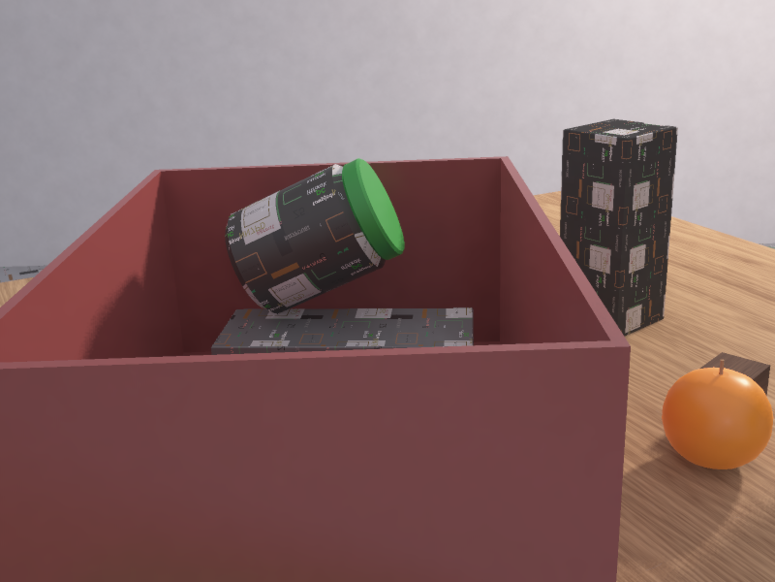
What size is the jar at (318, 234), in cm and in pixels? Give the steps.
Physical span ~ 13.0 cm
Endpoints: (236, 274), (389, 200)
Span in the image = sqrt((389 - 236)**2 + (274 - 200)**2) = 170 px
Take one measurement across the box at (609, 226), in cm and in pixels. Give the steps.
Physical span ~ 9.9 cm
Endpoints: (560, 223), (669, 231)
Span in the image = sqrt((669 - 560)**2 + (231 - 223)**2) = 109 px
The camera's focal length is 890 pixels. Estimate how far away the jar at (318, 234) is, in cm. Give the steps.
Depth = focal length * physical span / span in the image = 890 * 13.0 / 170 = 68.1 cm
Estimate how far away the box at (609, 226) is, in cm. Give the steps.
Depth = focal length * physical span / span in the image = 890 * 9.9 / 109 = 80.8 cm
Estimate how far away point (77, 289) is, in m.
0.55
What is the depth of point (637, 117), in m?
3.14
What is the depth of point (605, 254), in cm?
79.1
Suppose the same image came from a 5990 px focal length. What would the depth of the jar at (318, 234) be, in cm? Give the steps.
Depth = focal length * physical span / span in the image = 5990 * 13.0 / 170 = 458.1 cm
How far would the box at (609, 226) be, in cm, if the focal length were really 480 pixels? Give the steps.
Depth = focal length * physical span / span in the image = 480 * 9.9 / 109 = 43.6 cm
